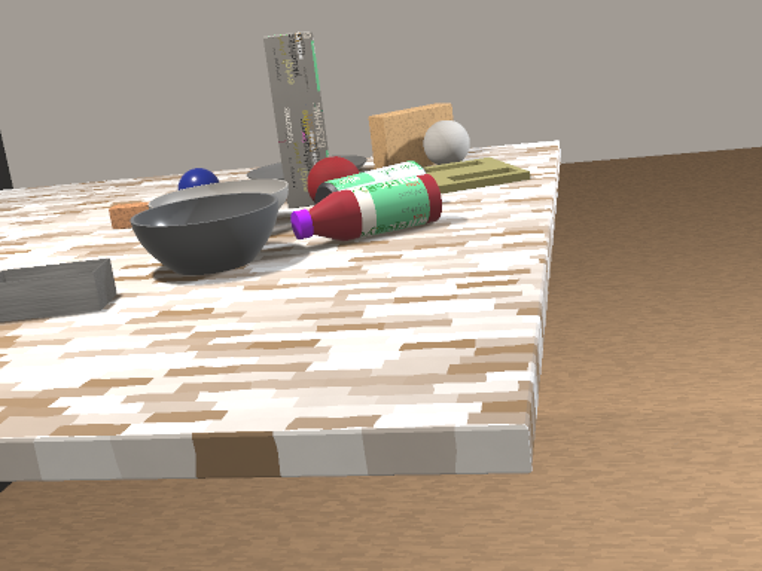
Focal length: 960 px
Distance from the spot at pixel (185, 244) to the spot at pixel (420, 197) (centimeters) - 25.6 cm
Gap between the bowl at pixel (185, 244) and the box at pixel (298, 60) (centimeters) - 18.0 cm
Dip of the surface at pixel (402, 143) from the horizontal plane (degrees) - 90°
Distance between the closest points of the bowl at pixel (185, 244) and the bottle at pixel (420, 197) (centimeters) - 1.5 cm
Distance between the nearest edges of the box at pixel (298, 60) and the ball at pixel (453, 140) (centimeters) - 16.4 cm
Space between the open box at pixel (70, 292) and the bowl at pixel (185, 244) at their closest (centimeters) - 4.0 cm
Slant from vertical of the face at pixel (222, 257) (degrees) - 39°
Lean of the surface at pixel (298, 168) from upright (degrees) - 0°
